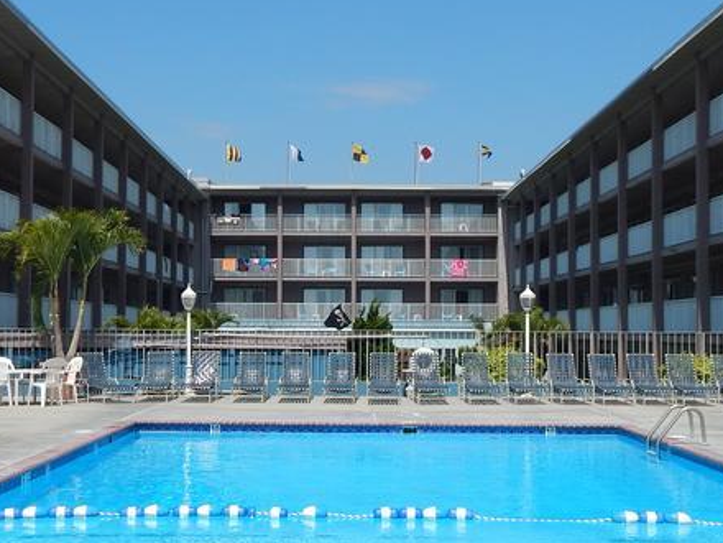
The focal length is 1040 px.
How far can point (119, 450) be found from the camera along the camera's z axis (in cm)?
1515

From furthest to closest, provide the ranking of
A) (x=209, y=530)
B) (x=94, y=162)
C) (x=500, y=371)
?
(x=94, y=162) → (x=500, y=371) → (x=209, y=530)

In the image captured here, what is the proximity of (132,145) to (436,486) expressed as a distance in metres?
30.8

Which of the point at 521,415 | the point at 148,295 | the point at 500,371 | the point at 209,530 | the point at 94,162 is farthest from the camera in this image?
the point at 148,295

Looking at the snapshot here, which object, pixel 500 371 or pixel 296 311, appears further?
pixel 296 311

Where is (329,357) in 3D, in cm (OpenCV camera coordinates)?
(-73, 192, 2296)

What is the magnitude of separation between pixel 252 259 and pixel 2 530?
44.4 m

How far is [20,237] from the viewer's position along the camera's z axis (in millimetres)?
23515

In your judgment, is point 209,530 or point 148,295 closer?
point 209,530

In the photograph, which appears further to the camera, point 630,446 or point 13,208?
point 13,208

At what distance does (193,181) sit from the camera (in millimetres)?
50712

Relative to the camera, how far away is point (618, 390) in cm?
2163

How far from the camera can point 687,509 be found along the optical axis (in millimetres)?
10643

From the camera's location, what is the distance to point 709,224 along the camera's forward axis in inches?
1030

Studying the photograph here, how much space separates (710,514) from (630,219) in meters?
29.0

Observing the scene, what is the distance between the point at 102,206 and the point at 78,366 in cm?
1408

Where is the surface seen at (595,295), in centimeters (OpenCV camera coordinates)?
(805, 85, 3621)

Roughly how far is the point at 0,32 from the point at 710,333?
18.7 m

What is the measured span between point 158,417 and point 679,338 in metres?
15.8

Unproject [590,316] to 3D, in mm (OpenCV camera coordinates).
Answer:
(8282, 1668, 38006)

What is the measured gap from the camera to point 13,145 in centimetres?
2691

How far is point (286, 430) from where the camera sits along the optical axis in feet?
56.1

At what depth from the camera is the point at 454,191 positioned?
52.1m
